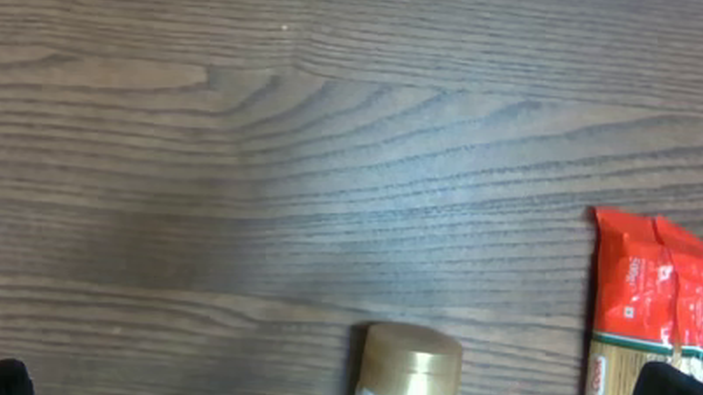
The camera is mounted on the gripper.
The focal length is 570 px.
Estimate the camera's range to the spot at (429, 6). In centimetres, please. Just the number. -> 32.1
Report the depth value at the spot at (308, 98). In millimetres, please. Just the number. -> 312
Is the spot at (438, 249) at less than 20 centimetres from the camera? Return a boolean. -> False
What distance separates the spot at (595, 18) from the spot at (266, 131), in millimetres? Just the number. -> 198
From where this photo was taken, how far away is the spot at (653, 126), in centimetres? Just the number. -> 32.8
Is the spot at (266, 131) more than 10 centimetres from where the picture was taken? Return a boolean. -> True
